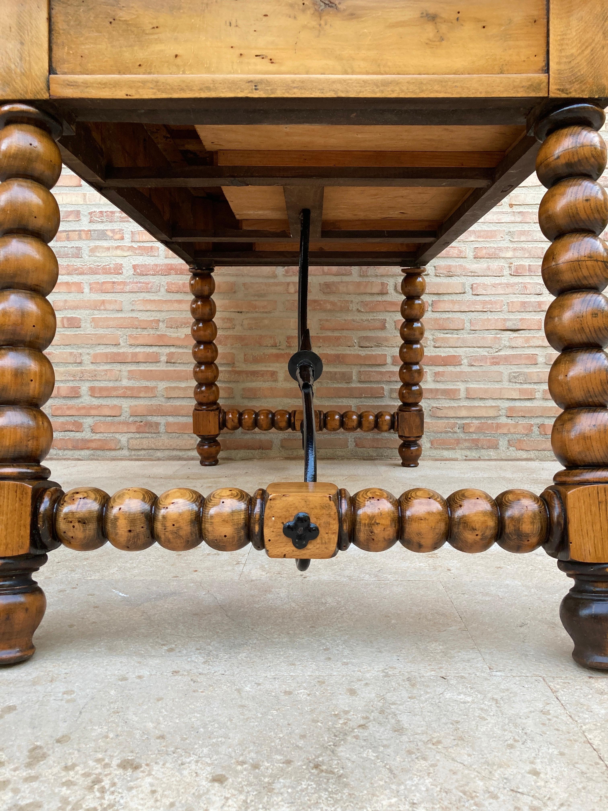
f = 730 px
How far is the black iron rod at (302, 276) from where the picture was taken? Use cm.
156.5
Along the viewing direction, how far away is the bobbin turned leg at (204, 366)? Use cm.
229.7
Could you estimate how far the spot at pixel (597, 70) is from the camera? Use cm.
101.6
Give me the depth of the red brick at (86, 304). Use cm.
253.3
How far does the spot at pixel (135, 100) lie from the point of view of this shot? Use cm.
102.8
